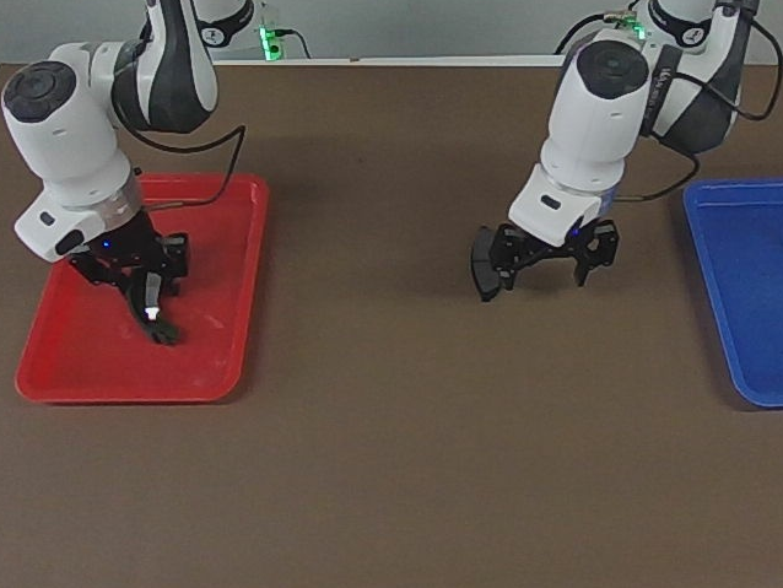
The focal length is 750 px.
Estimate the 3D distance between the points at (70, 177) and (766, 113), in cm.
98.1
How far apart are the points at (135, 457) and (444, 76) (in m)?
0.710
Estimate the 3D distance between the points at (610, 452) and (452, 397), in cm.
19.6
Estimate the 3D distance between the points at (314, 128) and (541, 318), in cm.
46.1
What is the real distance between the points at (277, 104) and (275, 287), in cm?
33.0
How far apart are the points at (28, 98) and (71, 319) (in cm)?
36.1
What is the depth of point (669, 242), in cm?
104.8
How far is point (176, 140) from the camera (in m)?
1.143
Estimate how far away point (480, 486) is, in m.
0.854
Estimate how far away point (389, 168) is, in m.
1.115
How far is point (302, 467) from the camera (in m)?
0.863
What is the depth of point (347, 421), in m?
0.895
